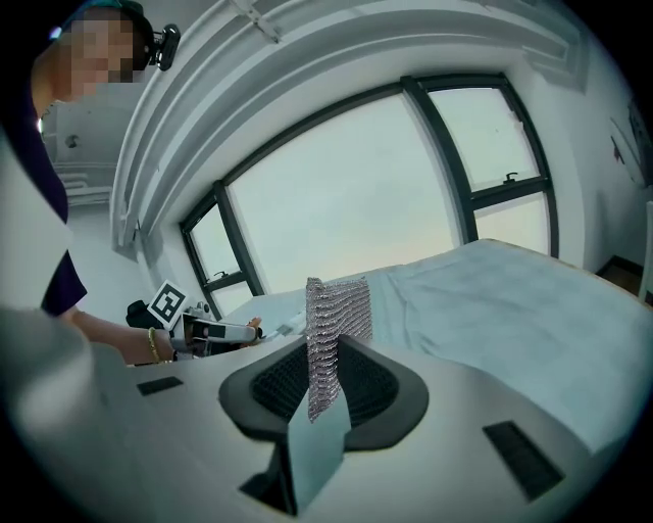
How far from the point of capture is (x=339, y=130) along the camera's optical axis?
0.862 m

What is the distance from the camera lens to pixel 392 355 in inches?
2.70

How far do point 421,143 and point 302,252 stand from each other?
3.675 feet

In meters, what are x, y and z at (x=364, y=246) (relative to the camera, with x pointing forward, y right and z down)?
(1.016, 0.266, -0.089)

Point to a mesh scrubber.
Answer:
[333, 327]

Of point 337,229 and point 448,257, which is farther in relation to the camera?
point 337,229

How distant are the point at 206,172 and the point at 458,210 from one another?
180.7 centimetres

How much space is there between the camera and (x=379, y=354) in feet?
0.233

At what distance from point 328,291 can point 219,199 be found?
1.556 metres

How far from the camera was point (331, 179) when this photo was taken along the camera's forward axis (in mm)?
972

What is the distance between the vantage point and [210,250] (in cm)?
151.5

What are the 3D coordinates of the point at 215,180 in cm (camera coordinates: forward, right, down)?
(113.5, -99.7, -72.5)

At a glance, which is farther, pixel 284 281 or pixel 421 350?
pixel 284 281

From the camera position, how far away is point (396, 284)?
0.471 meters

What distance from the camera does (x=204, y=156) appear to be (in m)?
0.837

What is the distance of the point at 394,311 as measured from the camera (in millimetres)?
345

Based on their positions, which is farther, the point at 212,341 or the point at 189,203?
the point at 189,203

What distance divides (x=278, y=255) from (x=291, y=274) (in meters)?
0.191
